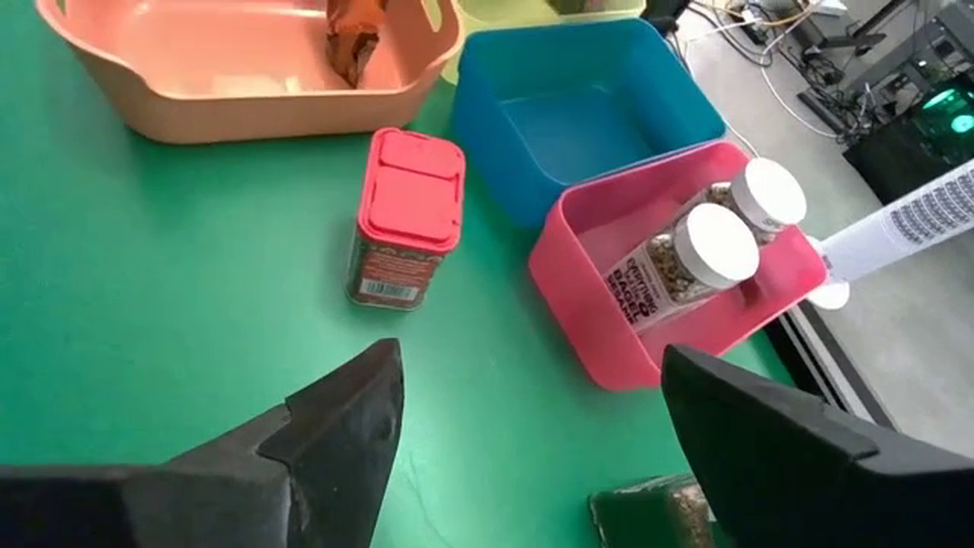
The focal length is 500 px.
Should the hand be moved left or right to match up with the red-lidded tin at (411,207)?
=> left
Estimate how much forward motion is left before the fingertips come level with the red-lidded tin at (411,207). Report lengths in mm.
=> approx. 132 mm
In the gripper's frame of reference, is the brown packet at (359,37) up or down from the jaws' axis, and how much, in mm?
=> 89 mm up
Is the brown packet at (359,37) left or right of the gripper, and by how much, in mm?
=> 98 mm to the left
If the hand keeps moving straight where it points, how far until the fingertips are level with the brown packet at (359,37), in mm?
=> approx. 257 mm
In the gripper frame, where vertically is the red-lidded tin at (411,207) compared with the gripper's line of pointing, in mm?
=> 4 mm up
